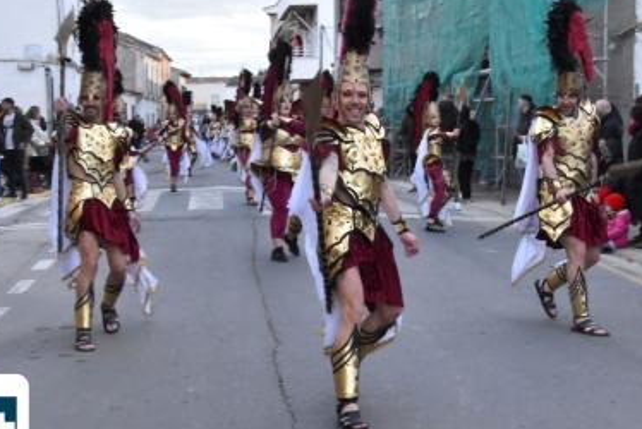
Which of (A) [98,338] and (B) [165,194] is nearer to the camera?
(A) [98,338]

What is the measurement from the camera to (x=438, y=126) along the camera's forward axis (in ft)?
51.9

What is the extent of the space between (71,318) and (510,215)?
9872 mm

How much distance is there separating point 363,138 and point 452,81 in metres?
20.2

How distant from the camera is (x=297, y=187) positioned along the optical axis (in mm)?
6233

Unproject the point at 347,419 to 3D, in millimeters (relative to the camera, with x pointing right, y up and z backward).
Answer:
(140, -1073, -5857)

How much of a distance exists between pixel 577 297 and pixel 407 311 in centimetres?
150

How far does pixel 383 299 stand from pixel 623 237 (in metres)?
8.03

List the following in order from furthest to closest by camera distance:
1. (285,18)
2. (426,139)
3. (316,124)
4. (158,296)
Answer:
(285,18) → (426,139) → (158,296) → (316,124)

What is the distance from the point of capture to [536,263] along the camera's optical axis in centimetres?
900

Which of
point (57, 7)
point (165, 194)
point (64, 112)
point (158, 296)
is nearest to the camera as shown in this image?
point (64, 112)

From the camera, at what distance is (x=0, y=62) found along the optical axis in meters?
37.1

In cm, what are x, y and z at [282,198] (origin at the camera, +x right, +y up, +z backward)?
(-43, 18, -1254)

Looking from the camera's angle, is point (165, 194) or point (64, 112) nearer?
point (64, 112)

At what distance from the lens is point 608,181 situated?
8839 mm

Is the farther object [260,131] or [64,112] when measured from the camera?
[260,131]

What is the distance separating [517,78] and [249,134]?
231 inches

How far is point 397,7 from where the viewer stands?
31487mm

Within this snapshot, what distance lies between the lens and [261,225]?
15.9m

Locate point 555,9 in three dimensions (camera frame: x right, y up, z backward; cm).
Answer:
(194, 170, -913)

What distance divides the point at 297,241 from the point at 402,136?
14.2m

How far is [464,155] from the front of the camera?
2101 centimetres

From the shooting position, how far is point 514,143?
74.8 feet
